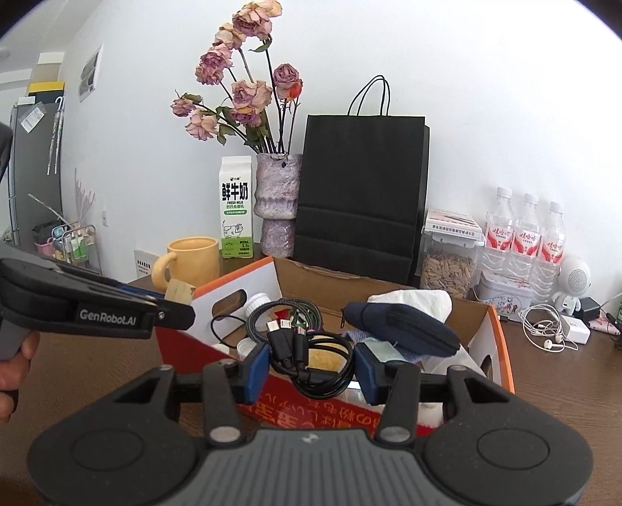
measured depth of the point at (483, 244): 444 millimetres.
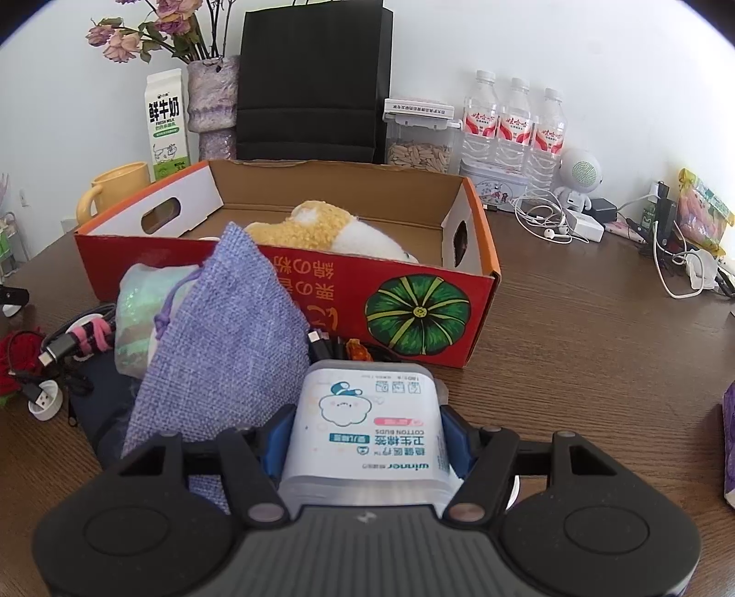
measured depth of the point at (185, 426): 108 millimetres.
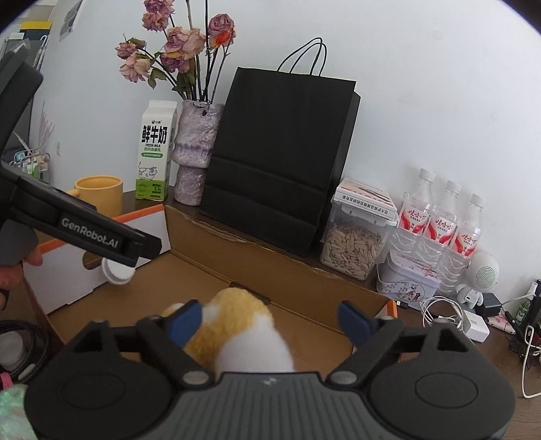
measured depth of the point at (231, 224): 518 millimetres.
